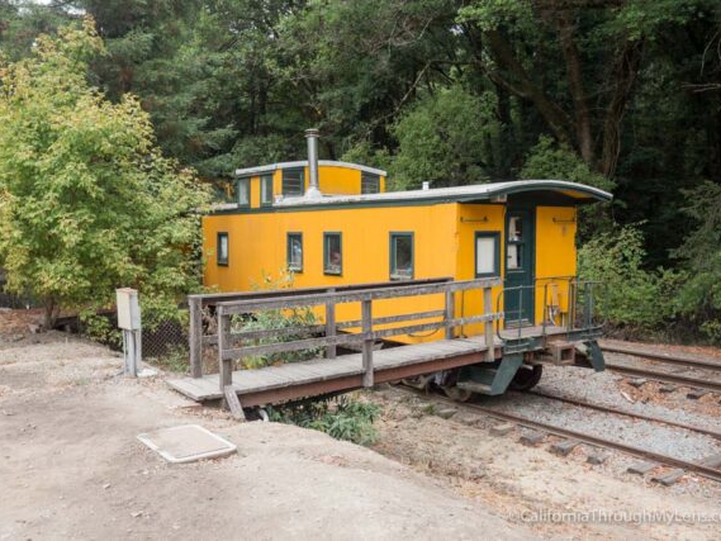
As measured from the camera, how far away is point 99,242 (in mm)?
11714

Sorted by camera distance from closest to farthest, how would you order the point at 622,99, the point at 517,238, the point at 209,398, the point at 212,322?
1. the point at 209,398
2. the point at 212,322
3. the point at 517,238
4. the point at 622,99

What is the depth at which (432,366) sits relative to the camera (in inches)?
360

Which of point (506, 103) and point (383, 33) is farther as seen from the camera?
point (506, 103)

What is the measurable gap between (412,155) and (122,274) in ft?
40.4

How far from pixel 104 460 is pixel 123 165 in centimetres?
851

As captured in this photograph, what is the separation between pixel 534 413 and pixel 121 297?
634 centimetres

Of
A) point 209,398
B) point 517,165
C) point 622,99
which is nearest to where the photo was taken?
point 209,398

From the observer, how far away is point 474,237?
10.5m

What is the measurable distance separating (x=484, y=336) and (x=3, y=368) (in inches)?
276

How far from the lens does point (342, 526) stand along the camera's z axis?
4.30 metres

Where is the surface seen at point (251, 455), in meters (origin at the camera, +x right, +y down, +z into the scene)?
(-0.93, 1.58, 5.61)

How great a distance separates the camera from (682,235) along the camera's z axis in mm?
23136

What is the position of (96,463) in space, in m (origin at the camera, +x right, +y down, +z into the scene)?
(-2.20, 1.61, 5.47)

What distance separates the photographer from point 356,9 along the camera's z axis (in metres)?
20.4

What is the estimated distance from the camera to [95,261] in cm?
1220

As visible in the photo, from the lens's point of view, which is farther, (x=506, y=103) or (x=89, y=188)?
(x=506, y=103)

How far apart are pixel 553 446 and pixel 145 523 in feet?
19.0

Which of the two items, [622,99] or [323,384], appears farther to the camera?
[622,99]

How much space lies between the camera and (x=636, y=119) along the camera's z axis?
25.2m

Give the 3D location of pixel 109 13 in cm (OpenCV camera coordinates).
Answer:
(-724, -743, 1891)

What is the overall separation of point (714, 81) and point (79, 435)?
2070 centimetres

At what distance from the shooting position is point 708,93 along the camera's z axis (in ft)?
68.9
